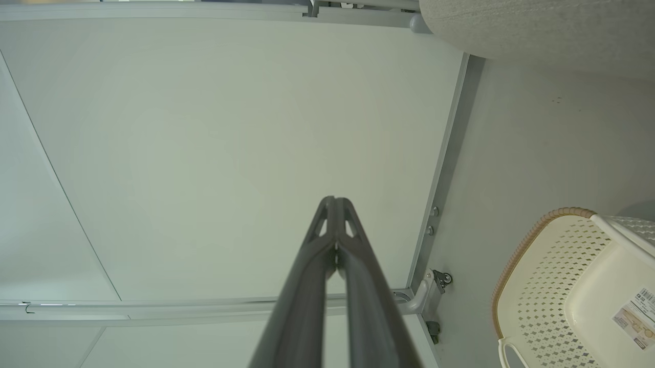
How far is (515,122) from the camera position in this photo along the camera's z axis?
21.61 inches

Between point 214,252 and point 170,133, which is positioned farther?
point 214,252

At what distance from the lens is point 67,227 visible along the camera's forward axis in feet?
2.46

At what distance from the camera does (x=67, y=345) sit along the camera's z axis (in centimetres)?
75.1

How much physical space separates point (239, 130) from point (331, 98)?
261mm

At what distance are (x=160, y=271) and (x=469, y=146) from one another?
109.6 centimetres

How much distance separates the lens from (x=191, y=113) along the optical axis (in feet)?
2.11

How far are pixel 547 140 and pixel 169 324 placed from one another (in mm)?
1187

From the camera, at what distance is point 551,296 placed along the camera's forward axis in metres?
0.41

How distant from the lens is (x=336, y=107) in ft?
2.17

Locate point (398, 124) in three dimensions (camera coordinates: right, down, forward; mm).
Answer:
(198, -159, 692)

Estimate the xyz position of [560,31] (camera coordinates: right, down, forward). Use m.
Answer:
(0.168, -0.109, 0.170)

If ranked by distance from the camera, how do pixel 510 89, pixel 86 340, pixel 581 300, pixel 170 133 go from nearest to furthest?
pixel 581 300
pixel 510 89
pixel 170 133
pixel 86 340

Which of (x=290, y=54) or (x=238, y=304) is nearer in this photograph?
(x=290, y=54)

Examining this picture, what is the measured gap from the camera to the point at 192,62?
592mm

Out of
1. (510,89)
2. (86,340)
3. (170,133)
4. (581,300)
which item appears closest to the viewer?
(581,300)

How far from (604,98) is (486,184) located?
1.015ft

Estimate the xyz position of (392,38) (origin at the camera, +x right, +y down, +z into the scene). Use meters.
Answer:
(0.156, -0.347, 0.596)

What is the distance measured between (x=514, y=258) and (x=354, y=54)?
0.54m

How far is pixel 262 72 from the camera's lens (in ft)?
2.02

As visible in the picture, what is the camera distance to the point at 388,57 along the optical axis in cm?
61.4

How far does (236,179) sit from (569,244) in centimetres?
73.8

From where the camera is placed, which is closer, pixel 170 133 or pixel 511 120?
pixel 511 120
